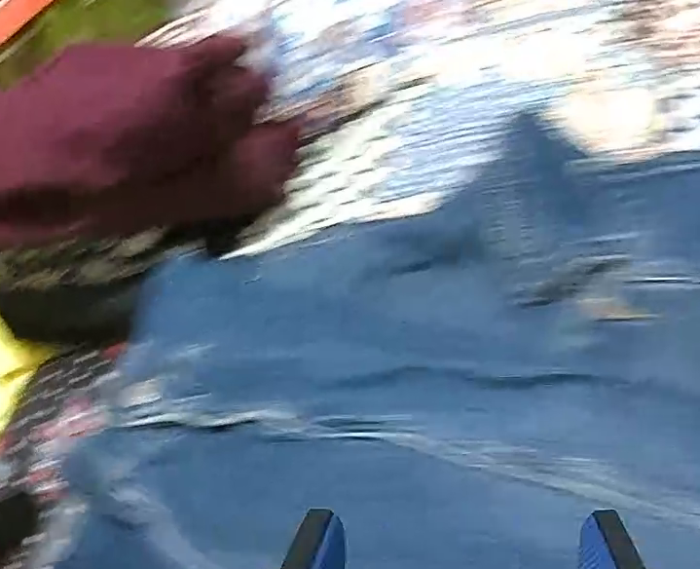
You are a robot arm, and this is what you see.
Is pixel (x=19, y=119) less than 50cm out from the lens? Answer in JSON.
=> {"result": true}
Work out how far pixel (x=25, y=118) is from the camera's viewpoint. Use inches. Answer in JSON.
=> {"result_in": 14.9}
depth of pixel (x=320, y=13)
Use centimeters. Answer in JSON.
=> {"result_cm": 62.3}
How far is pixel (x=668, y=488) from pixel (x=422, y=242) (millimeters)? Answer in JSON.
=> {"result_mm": 186}
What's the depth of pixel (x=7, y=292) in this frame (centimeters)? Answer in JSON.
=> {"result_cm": 45.2}
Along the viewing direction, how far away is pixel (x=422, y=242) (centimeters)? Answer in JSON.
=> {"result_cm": 33.2}
